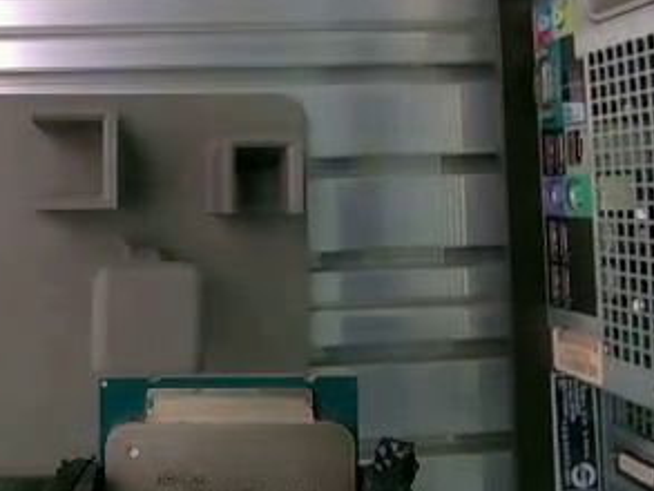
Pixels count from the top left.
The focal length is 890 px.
<question>From the camera, how far is point column 545, row 315 in centimeters? A rough figure will do. Format: JSON</question>
<answer>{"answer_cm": 38}</answer>
<question>From the camera, how far is point column 181, row 168 in centimeters? A rough figure will do. Format: JSON</question>
<answer>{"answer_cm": 36}</answer>
<question>From the camera, how far is point column 400, row 5 in centimeters? A rough figure will do. Format: JSON</question>
<answer>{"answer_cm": 38}</answer>
<question>From the camera, how far is point column 588, row 164 in centimeters? A rough figure will do. Format: JSON</question>
<answer>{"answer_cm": 35}</answer>
<question>From the camera, how far is point column 387, row 318 in centimeters? A rough figure will do. Format: JSON</question>
<answer>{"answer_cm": 39}</answer>
<question>From the camera, how far is point column 621, row 358 in centimeters? A rough figure will do. Format: JSON</question>
<answer>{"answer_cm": 33}</answer>
<question>Depth reading at point column 184, row 416 in centimeters? A rough figure will do. Format: JSON</question>
<answer>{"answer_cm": 16}</answer>
